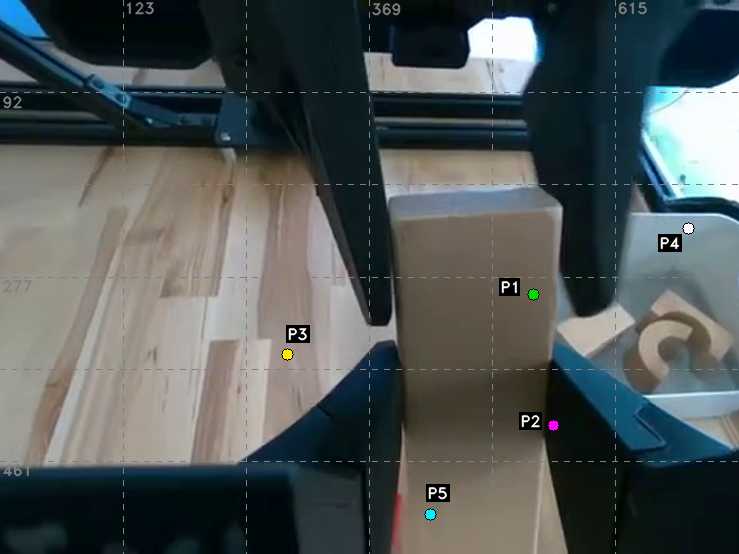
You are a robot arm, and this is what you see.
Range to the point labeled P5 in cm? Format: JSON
{"value_cm": 11.0}
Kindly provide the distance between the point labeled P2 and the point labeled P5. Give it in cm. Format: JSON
{"value_cm": 4.1}
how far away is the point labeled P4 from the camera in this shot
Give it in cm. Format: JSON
{"value_cm": 39.0}
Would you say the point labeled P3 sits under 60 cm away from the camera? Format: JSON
{"value": true}
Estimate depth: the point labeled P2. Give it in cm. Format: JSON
{"value_cm": 8.6}
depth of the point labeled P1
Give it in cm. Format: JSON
{"value_cm": 9.1}
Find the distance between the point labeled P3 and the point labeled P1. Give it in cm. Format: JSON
{"value_cm": 30.9}
